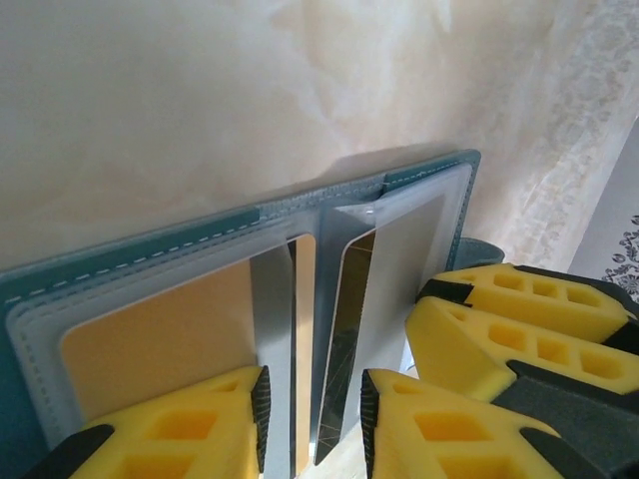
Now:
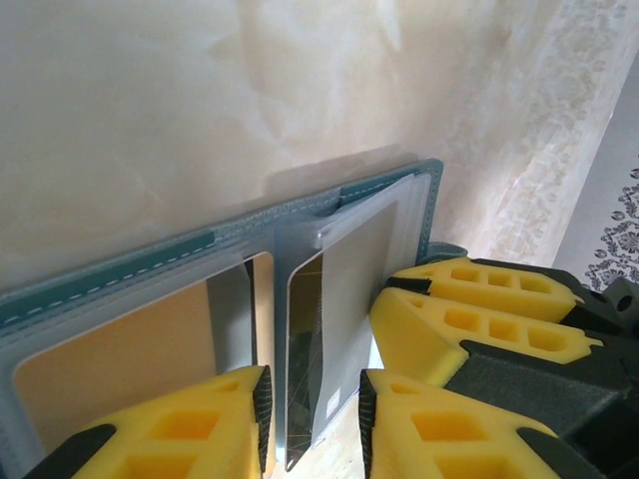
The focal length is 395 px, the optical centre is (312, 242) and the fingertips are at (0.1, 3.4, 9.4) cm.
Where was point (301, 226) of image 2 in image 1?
[345, 209]
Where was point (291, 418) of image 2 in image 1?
[323, 411]
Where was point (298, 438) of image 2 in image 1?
[331, 431]
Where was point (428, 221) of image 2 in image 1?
[462, 214]
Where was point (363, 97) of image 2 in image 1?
[411, 79]
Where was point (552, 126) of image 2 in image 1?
[577, 126]
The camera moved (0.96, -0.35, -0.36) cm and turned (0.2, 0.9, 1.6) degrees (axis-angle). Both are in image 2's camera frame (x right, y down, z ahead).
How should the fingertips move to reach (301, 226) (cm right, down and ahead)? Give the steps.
Match in image 1: (345, 209)
Lens distortion: small
Corrected for the turn = (345, 209) rotated by (-0.2, -0.9, -1.6) degrees = (338, 210)
Disparity in x = 338 - 301 = 37 px
Pixels from centre = 338 - 312 = 26 px
Depth = (focal length * move right - pixels from centre * move ahead) / disparity = (395 * 0.96 - 26 * (-0.36)) / 37 = (379.2 - (-9.36)) / 37 = 388.56 / 37 = 10.5 cm
Right of the camera = (x - centre x) * depth / focal length = (301 - 312) * 10.5 / 395 = -0.3 cm
Down from the camera = (y - centre y) * depth / focal length = (226 - 242) * 10.5 / 395 = -0.4 cm
From the fingertips = (right, down, depth) - fingertips = (-0.3, -0.4, 10.5) - (0.1, 3.4, 9.4) = (-0.4, -3.8, 1.1) cm
Between the fingers? no
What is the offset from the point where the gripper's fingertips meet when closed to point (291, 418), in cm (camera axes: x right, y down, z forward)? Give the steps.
Match in image 1: (323, 411)
Lens distortion: small
Corrected for the turn = (323, 411) rotated by (-0.2, -0.9, -1.6) degrees = (322, 412)
Disparity in x = 322 - 291 = 31 px
Pixels from centre = 322 - 312 = 10 px
Depth = (focal length * move right - pixels from centre * move ahead) / disparity = (395 * 0.96 - 10 * (-0.36)) / 31 = (379.2 - (-3.6)) / 31 = 382.8 / 31 = 12.3 cm
Right of the camera = (x - centre x) * depth / focal length = (291 - 312) * 12.3 / 395 = -0.7 cm
Down from the camera = (y - centre y) * depth / focal length = (418 - 242) * 12.3 / 395 = 5.5 cm
From the fingertips = (right, down, depth) - fingertips = (-0.7, 5.5, 12.3) - (0.1, 3.4, 9.4) = (-0.8, 2.1, 2.9) cm
Between the fingers? no
